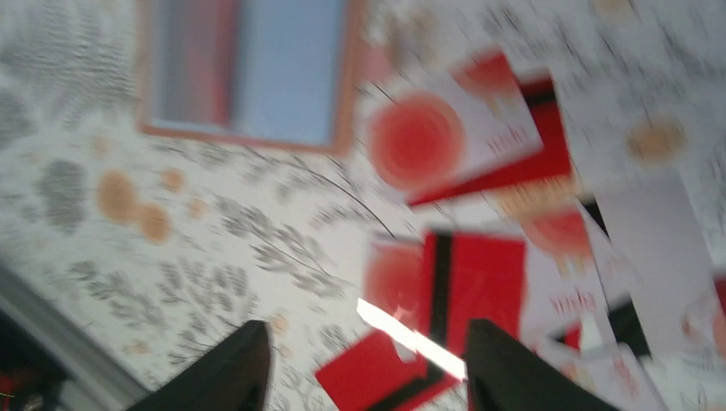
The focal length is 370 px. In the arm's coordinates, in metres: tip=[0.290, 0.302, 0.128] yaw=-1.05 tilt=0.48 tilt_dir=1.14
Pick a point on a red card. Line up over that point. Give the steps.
Red card: pixel (548, 164)
Where the gripper would land: (435, 256)
Error right in the picture ≈ 0.056 m
Error up in the picture ≈ 0.050 m
Picture right, in the arm's axes = (cos(yaw), sin(yaw)) = (cos(-1.05), sin(-1.05)) = (0.498, -0.867)
Picture up, in the arm's axes = (-sin(yaw), cos(yaw)) = (0.867, 0.498)
Move = error right * picture right + error up * picture up = 0.056 * (0.498, -0.867) + 0.050 * (0.867, 0.498) = (0.071, -0.024) m
Target = tip + move = (0.290, 0.302) + (0.071, -0.024) = (0.361, 0.278) m
Distance to move = sqrt(0.071^2 + (-0.024)^2) = 0.075 m
Lined up already (within 0.02 m)? 0.075 >= 0.02, so no
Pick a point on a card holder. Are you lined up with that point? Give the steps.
Card holder: pixel (248, 74)
Where the gripper would land: (435, 256)
Error right in the picture ≈ -0.110 m
Error up in the picture ≈ 0.109 m
Picture right, in the arm's axes = (cos(yaw), sin(yaw)) = (cos(-1.05), sin(-1.05)) = (0.498, -0.867)
Picture up, in the arm's axes = (-sin(yaw), cos(yaw)) = (0.867, 0.498)
Move = error right * picture right + error up * picture up = -0.110 * (0.498, -0.867) + 0.109 * (0.867, 0.498) = (0.040, 0.150) m
Target = tip + move = (0.290, 0.302) + (0.040, 0.150) = (0.330, 0.452) m
Distance to move = sqrt(0.040^2 + 0.150^2) = 0.155 m
Lined up (within 0.02 m)? 0.155 >= 0.02, so no
